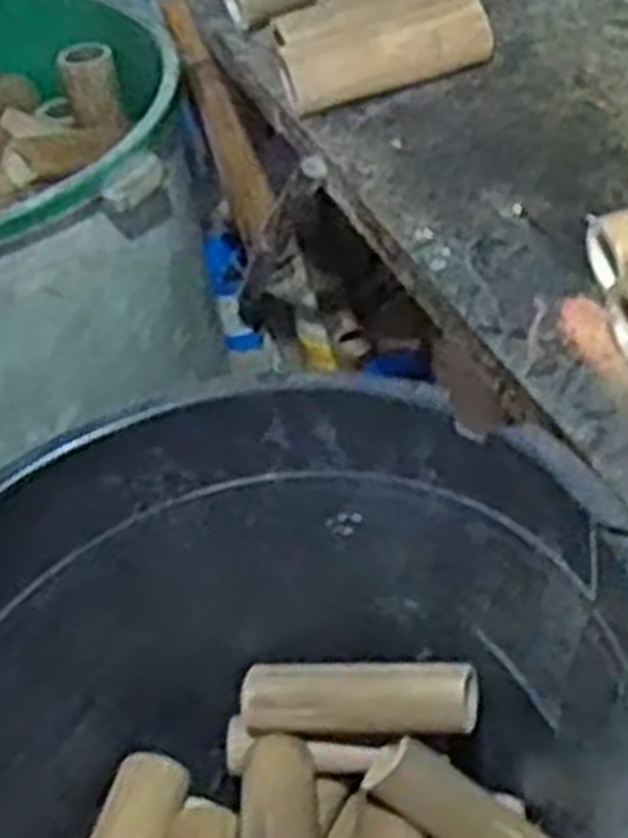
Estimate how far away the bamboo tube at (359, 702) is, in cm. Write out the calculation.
Opposite edges: (239, 698), (479, 698)
Real size ≈ 18.6 cm
Apparent size = 479 - 239 = 240 px
Focal length ≈ 1170 px
Depth = focal length · real size / apparent size = 1170 · 18.6 / 240 = 90.7 cm
